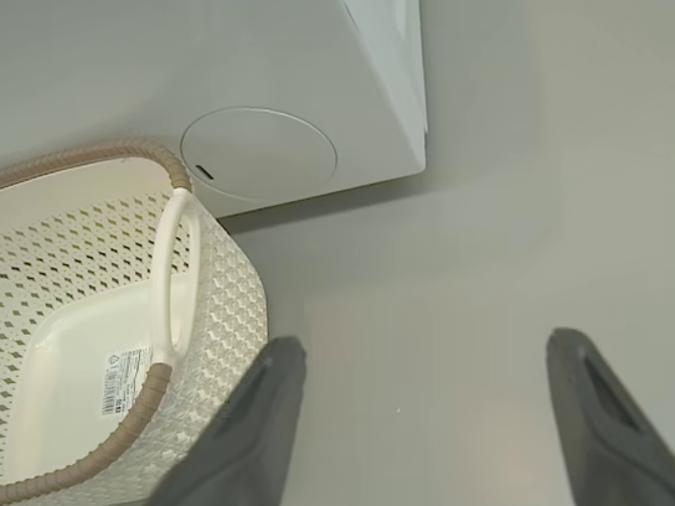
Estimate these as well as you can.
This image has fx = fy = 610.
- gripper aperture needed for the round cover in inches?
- Around 4.3 inches.
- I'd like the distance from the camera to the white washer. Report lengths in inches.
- Around 13.4 inches.
